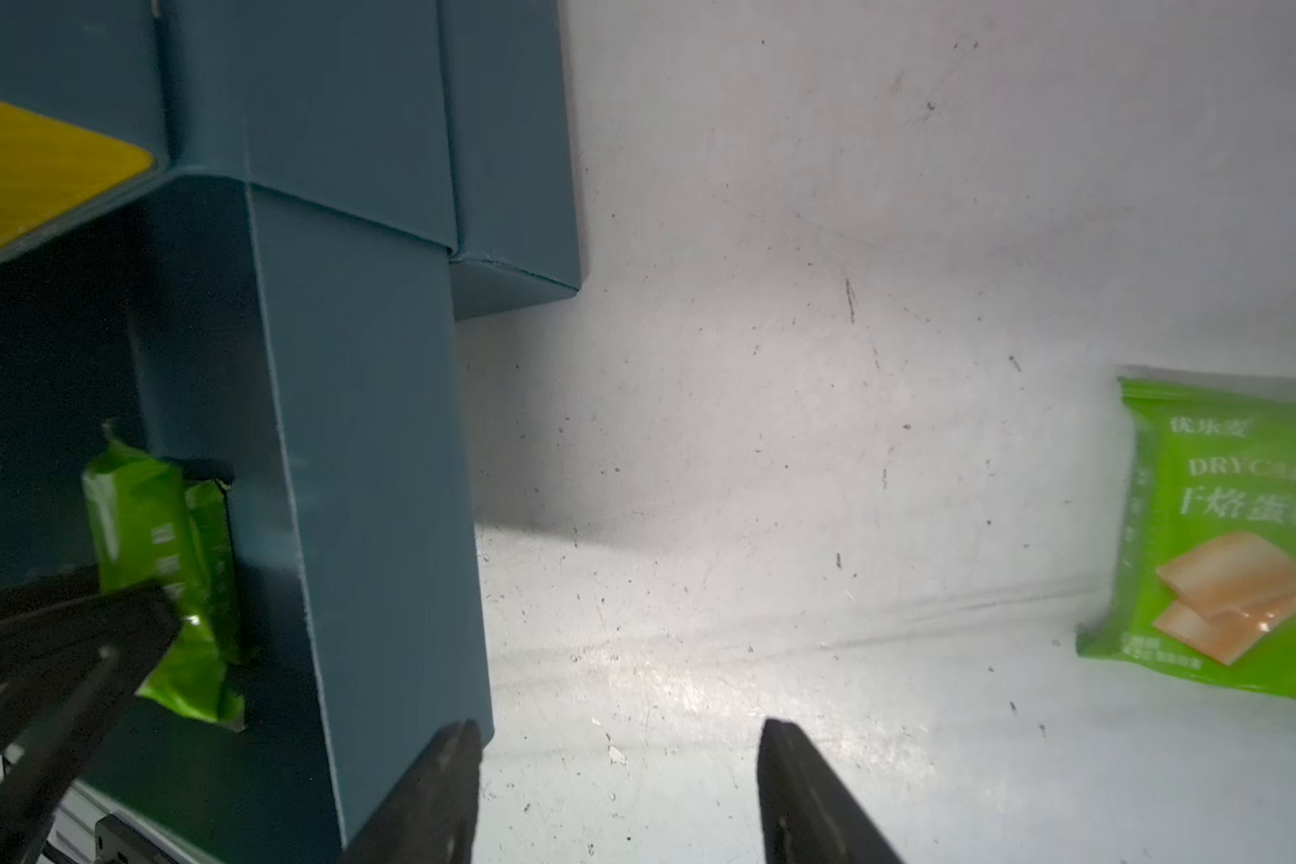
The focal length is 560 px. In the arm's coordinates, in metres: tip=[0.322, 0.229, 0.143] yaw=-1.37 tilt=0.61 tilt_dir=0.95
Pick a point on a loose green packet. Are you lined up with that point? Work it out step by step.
Loose green packet: pixel (1237, 542)
Going straight down, the gripper lands at: (771, 572)
Offset right in the picture ≈ 0.121 m
Offset up in the picture ≈ 0.024 m
Picture right, in the arm's axes = (cos(yaw), sin(yaw)) = (cos(-1.37), sin(-1.37)) = (0.199, -0.980)
Picture up, in the arm's axes = (-sin(yaw), cos(yaw)) = (0.980, 0.199)
Move = offset right * picture right + offset up * picture up = 0.121 * (0.199, -0.980) + 0.024 * (0.980, 0.199) = (0.048, -0.114) m
Goal = tip + move = (0.322, 0.229) + (0.048, -0.114) = (0.370, 0.115) m
Length of the move = sqrt(0.048^2 + (-0.114)^2) = 0.124 m
Lined up (within 0.02 m)? 0.124 >= 0.02, so no
